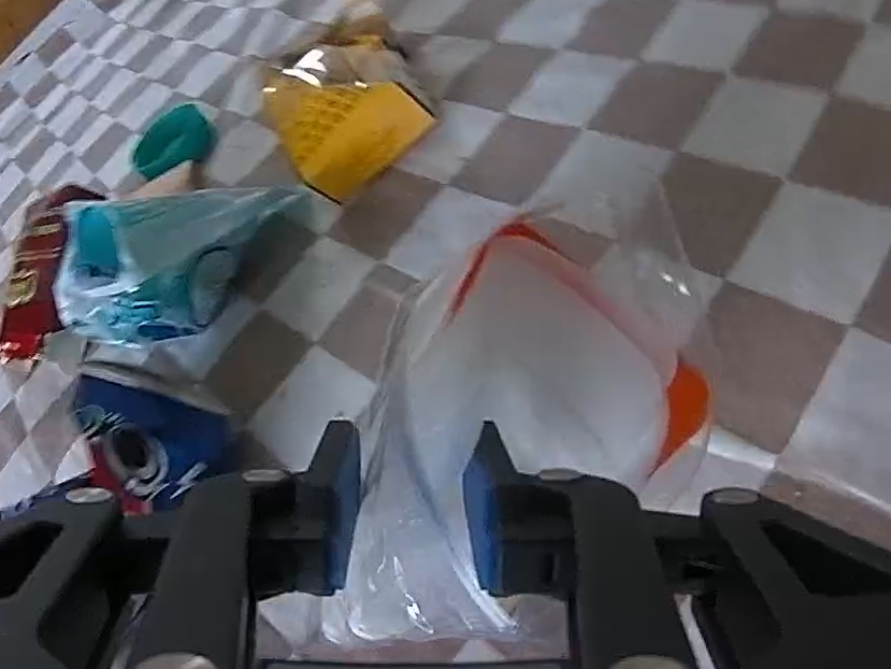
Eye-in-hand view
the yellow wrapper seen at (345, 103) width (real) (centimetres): 6
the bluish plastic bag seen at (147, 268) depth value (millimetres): 268
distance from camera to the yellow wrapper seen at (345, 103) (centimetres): 30
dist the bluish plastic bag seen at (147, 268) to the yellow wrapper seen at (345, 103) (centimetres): 10
